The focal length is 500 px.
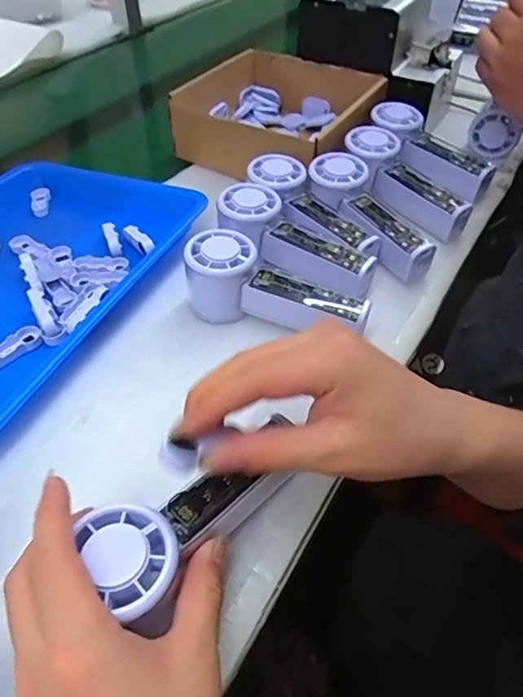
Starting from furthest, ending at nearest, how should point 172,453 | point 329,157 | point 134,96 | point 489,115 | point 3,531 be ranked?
point 134,96, point 489,115, point 329,157, point 3,531, point 172,453

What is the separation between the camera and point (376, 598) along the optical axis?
1.424ft

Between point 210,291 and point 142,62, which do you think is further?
point 142,62

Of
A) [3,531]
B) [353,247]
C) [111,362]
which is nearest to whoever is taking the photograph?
[3,531]

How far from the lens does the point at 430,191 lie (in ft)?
1.61

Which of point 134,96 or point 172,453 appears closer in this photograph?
point 172,453

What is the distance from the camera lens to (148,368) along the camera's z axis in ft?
1.29

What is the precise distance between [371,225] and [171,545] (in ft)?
1.09

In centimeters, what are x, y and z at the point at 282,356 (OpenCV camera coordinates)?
(1.0, 0.4, 23.8)

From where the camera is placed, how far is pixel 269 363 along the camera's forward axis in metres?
0.24

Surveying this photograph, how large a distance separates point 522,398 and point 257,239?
25.2 cm

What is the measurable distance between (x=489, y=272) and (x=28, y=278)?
0.68 metres

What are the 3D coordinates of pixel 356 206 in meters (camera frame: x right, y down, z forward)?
(0.090, -0.135, 0.472)

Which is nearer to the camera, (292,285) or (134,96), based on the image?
(292,285)

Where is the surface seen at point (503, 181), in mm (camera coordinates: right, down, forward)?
(281, -195, 577)

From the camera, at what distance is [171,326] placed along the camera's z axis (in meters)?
0.42

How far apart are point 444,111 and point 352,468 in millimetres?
673

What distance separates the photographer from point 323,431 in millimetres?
240

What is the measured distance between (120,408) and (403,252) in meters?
0.27

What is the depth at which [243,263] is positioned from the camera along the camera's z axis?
0.39 metres

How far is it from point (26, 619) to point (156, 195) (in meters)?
0.41

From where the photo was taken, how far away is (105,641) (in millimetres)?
202

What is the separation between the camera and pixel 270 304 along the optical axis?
397mm
